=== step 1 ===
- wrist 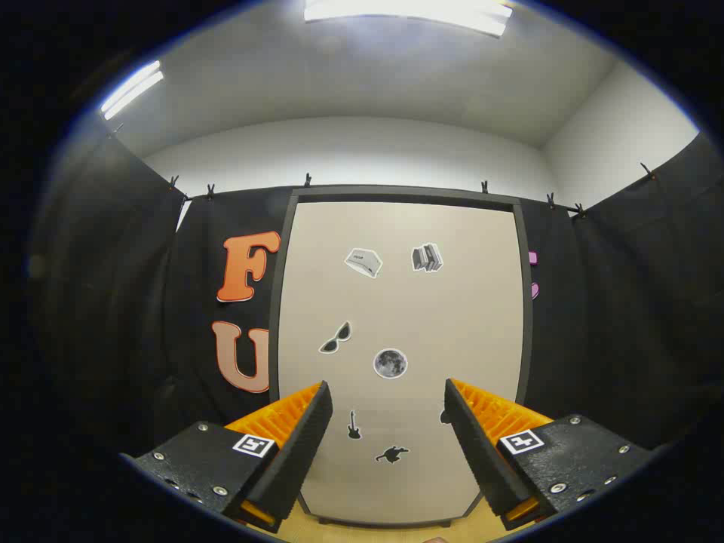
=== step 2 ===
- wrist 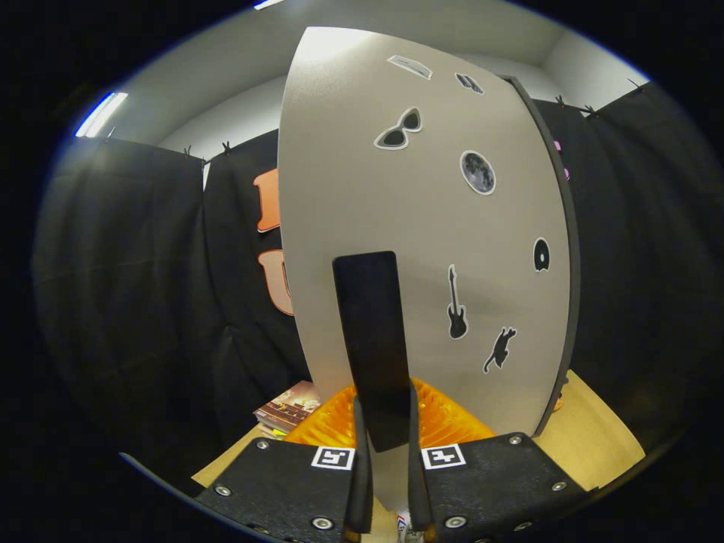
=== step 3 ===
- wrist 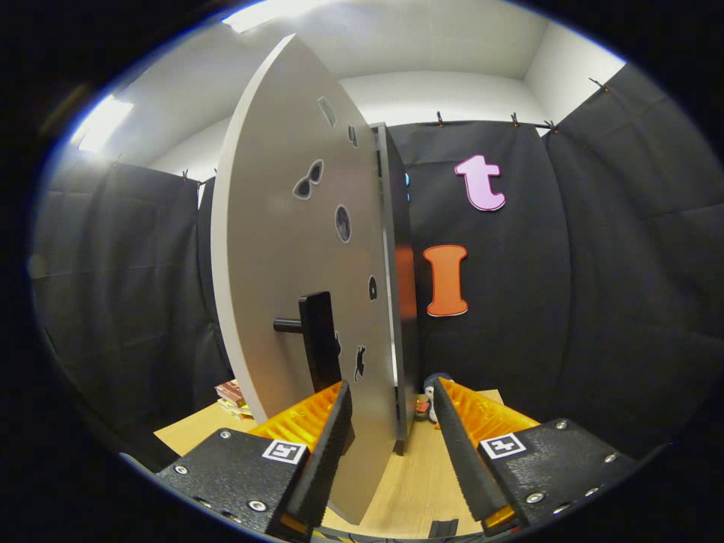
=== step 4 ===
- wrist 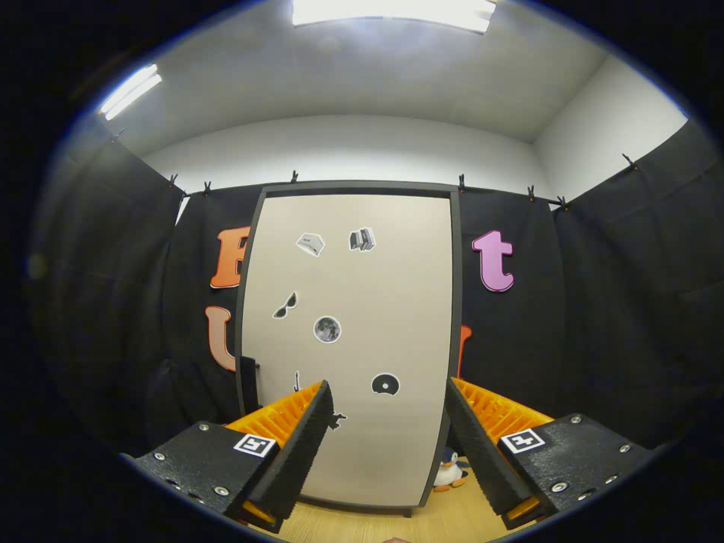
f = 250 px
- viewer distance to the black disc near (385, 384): 0.272m.
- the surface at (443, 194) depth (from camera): 0.299m.
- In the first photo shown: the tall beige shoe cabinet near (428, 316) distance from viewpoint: 0.257m.
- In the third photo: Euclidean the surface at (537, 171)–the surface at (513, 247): 0.516m.
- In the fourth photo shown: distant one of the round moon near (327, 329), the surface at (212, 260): The surface at (212, 260).
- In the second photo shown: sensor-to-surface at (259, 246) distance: 0.836m.
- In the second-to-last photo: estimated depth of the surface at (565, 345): 0.891m.
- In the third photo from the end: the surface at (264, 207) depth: 0.829m.
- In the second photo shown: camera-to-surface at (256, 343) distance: 0.849m.
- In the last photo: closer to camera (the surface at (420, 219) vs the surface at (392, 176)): The surface at (420, 219).
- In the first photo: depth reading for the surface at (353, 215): 0.299m.
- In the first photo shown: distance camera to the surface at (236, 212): 0.943m.
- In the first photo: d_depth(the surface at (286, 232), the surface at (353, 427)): 0.072m.
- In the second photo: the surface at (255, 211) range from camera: 0.842m.
